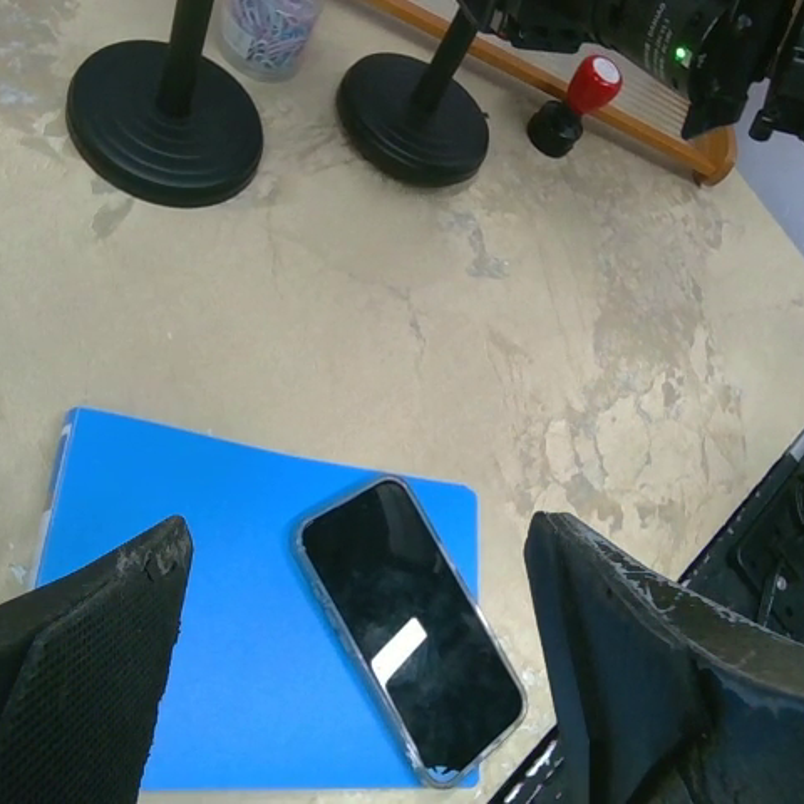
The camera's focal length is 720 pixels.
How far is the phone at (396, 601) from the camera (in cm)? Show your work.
True size ~ 14.8 cm
Edges: (340, 503), (485, 756)
Size in pixels = sqrt((485 - 340)**2 + (756 - 503)**2) = 292 px
Depth = focal length * true size / size in pixels = 720 * 14.8 / 292 = 36.5 cm
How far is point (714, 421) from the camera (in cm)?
54.9
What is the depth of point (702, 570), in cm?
48.2
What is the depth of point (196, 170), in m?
0.415
